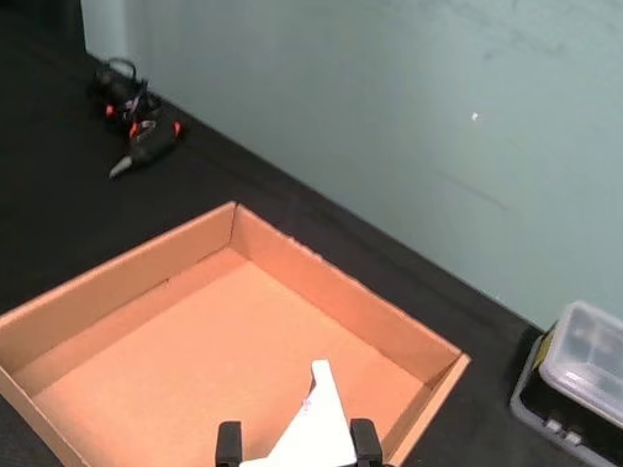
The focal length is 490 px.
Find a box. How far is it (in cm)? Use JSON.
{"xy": [199, 330], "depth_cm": 32.3}
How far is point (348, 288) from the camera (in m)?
0.33
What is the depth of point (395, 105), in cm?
67.2
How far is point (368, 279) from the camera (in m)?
0.40
